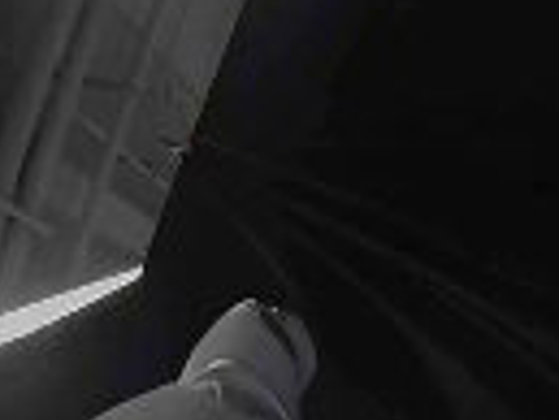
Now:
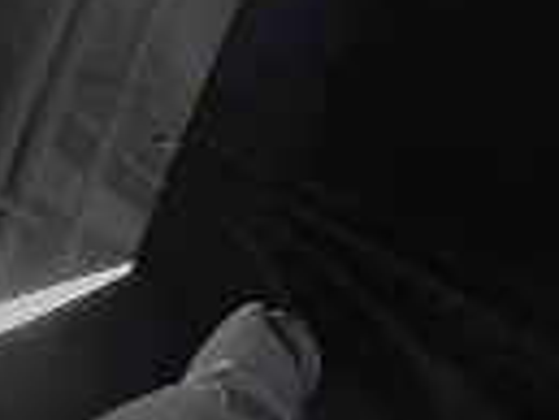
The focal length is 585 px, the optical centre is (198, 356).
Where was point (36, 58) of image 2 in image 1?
[42, 65]
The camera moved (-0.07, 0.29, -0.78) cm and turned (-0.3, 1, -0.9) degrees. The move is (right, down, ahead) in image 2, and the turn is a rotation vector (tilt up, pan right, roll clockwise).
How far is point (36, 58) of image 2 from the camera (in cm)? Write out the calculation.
In image 1: (42, 65)
Lens distortion: too large to triangulate
Estimated depth ≈ 263.5 cm
